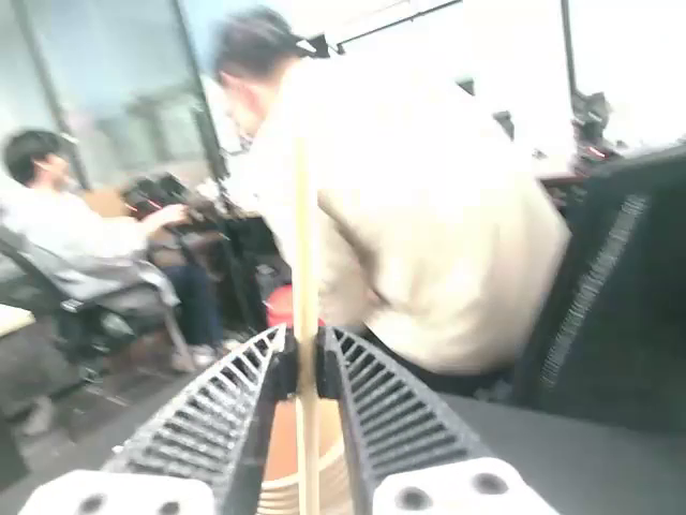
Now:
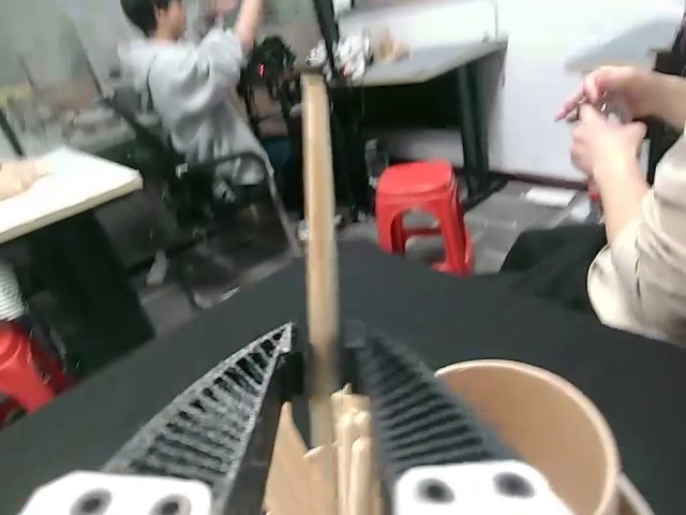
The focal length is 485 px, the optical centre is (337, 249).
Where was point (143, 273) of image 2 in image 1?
[23, 422]
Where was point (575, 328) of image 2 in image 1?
hidden
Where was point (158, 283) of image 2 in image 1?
[40, 432]
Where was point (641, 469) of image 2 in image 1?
hidden
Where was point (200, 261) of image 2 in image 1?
[91, 401]
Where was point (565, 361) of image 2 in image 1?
hidden
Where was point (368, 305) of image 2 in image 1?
hidden
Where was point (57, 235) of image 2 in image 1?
out of view
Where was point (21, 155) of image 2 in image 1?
out of view
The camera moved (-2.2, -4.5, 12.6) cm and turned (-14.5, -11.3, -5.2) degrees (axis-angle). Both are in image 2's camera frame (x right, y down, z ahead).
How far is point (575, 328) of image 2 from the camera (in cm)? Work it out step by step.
In image 1: hidden, so can't triangulate
Depth by eye ≈ 43.5 cm
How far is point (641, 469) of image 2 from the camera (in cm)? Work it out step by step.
In image 1: hidden, so can't triangulate
Depth by eye ≈ 31.8 cm
